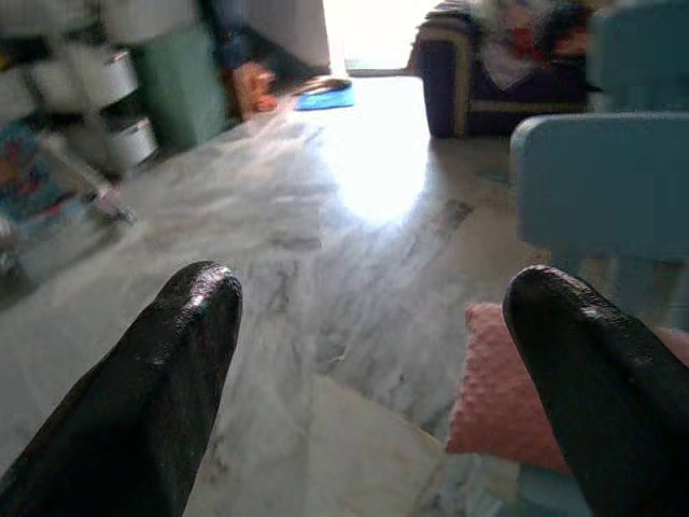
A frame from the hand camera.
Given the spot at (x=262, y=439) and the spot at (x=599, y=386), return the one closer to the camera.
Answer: the spot at (x=599, y=386)
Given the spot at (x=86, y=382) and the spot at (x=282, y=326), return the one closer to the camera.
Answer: the spot at (x=86, y=382)
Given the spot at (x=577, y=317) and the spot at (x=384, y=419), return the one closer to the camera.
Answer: the spot at (x=577, y=317)
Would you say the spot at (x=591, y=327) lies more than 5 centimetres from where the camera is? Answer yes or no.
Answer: yes
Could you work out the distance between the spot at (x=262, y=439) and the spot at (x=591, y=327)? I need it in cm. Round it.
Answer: about 98 centimetres
